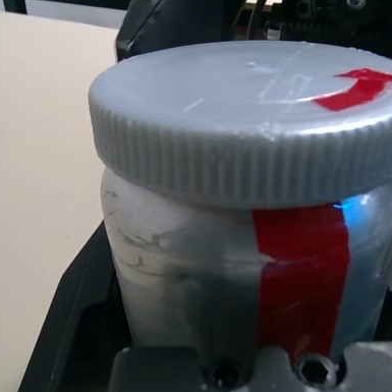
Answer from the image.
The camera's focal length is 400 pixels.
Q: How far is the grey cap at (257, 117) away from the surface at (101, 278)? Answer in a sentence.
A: It comes to 0.050 m.
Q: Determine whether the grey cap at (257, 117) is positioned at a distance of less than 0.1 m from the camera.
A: yes
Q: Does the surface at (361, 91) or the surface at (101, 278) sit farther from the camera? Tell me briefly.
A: the surface at (101, 278)
